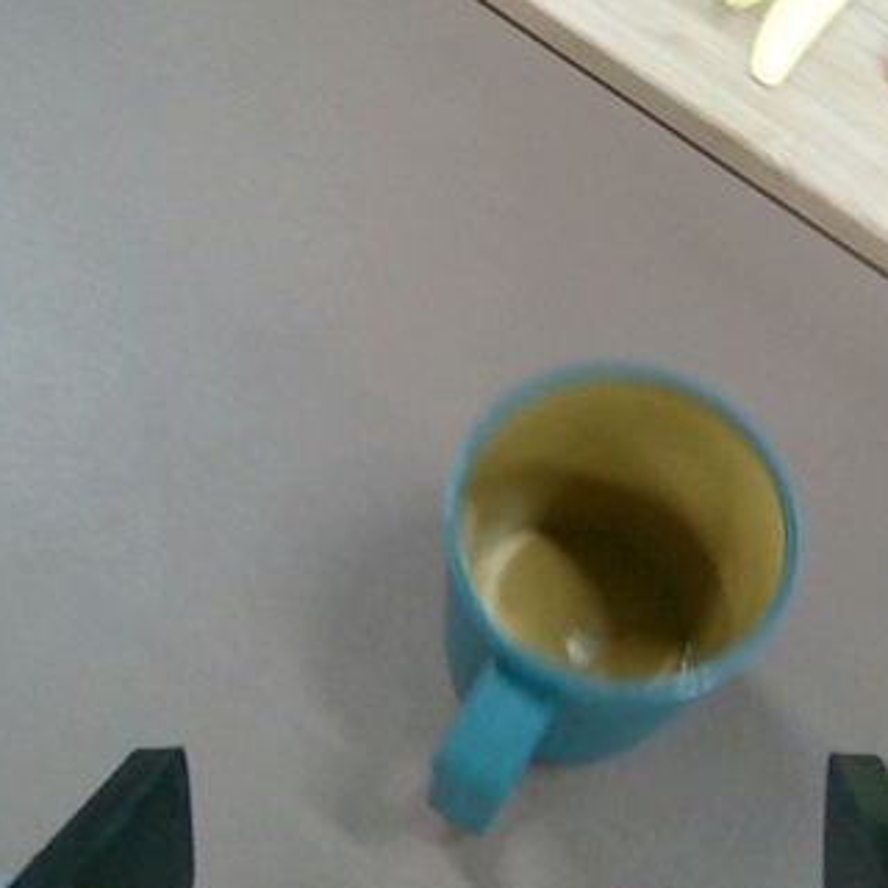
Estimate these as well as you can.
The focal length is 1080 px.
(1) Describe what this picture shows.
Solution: A blue mug with a yellow inside stands on a greyish surface, with part of a pale board holding some yellow pieces in the top right corner and dark gripper tips at the bottom edges.
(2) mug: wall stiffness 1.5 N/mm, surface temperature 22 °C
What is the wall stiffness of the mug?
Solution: The mug's wall stiffness is 1.5 N/mm.
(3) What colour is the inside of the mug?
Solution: The inside of the mug is a mustard yellow.
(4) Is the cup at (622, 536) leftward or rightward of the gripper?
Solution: right
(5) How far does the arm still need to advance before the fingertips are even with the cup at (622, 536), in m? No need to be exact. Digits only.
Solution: 0.18
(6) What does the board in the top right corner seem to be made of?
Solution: It seems to be made of light-coloured wood.
